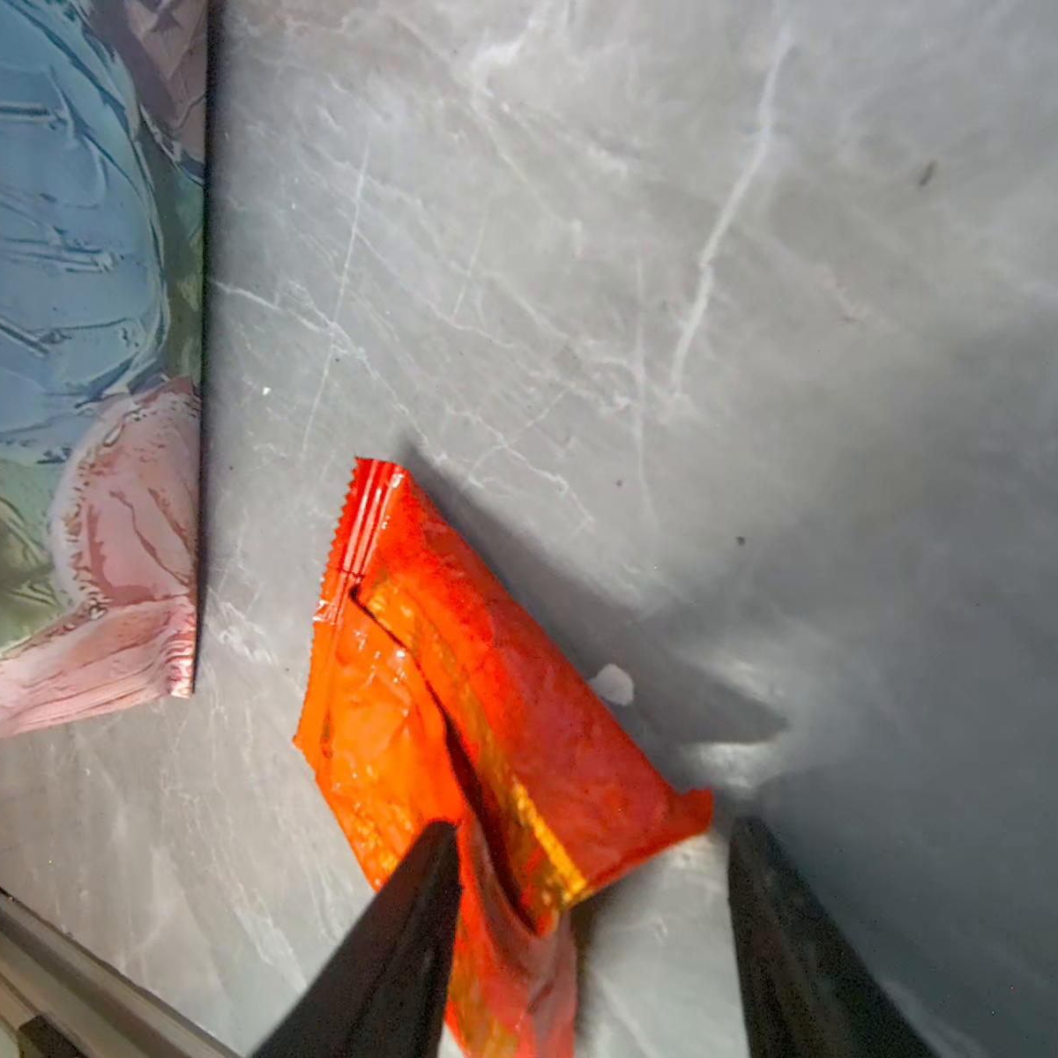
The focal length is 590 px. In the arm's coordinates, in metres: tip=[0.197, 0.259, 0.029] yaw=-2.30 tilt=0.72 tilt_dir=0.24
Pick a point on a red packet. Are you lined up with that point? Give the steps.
Red packet: at (490, 696)
Where the gripper would land if it went straight down: (584, 852)
Offset right in the image ≈ -0.018 m
Offset up in the image ≈ 0.022 m
Image right, in the arm's axes = (cos(yaw), sin(yaw)) = (cos(-2.30), sin(-2.30)) = (-0.666, -0.746)
Image up, in the arm's axes = (-sin(yaw), cos(yaw)) = (0.746, -0.666)
Move = offset right · image right + offset up · image up = -0.018 · (-0.666, -0.746) + 0.022 · (0.746, -0.666) = (0.028, -0.001) m
Goal = tip + move = (0.197, 0.259) + (0.028, -0.001) = (0.225, 0.258) m
Length of the move = √(0.028² + (-0.001)²) = 0.028 m
Lined up (within 0.02 m)? 0.028 ≥ 0.02, so no
